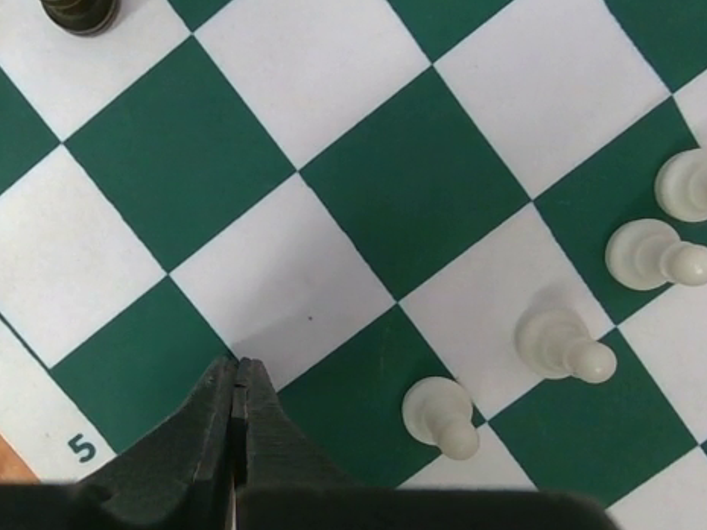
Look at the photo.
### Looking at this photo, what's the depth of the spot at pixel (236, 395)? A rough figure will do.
0.11 m, roughly.

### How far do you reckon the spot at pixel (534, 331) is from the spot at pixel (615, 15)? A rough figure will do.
Somewhere around 0.07 m.

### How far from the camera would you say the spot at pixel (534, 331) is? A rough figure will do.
Looks like 0.15 m.

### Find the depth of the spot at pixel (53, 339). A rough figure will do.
Roughly 0.14 m from the viewpoint.

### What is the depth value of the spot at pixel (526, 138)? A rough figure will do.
0.15 m.

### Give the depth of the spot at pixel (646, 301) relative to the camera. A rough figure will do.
0.16 m from the camera.

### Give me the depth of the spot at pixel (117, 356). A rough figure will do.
0.14 m, roughly.

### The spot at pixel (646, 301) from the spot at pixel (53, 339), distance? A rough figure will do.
Around 0.14 m.

